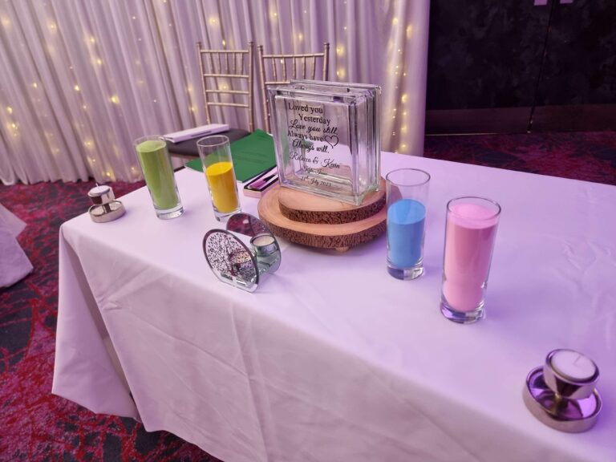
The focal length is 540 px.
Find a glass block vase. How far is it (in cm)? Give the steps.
Position in the image: (328, 138)
Endpoints: (297, 82), (360, 202)
Apparent span = sqrt((360 - 297)**2 + (202 - 82)**2) = 136 px
Real span ~ 18.6 cm
Depth = focal length * real span / apparent span = 540 * 18.6 / 136 = 73.9 cm
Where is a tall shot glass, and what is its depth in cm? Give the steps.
Position in the image: (468, 257)
Endpoints: (461, 322), (474, 197)
Apparent span = sqrt((474 - 461)**2 + (322 - 197)**2) = 126 px
Real span ~ 13.2 cm
Depth = focal length * real span / apparent span = 540 * 13.2 / 126 = 56.6 cm
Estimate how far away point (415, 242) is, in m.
0.637
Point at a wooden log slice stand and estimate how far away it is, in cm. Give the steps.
Position in the image: (322, 219)
Endpoints: (258, 211), (385, 224)
Apparent span = sqrt((385 - 258)**2 + (224 - 211)**2) = 128 px
Real span ~ 17.3 cm
Depth = focal length * real span / apparent span = 540 * 17.3 / 128 = 73.0 cm
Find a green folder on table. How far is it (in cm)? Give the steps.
Position in the image: (248, 156)
Endpoints: (188, 168), (273, 148)
Apparent span = sqrt((273 - 188)**2 + (168 - 148)**2) = 87 px
Real span ~ 17.2 cm
Depth = focal length * real span / apparent span = 540 * 17.2 / 87 = 106.8 cm
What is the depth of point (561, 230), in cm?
72.4
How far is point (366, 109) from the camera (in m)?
0.690
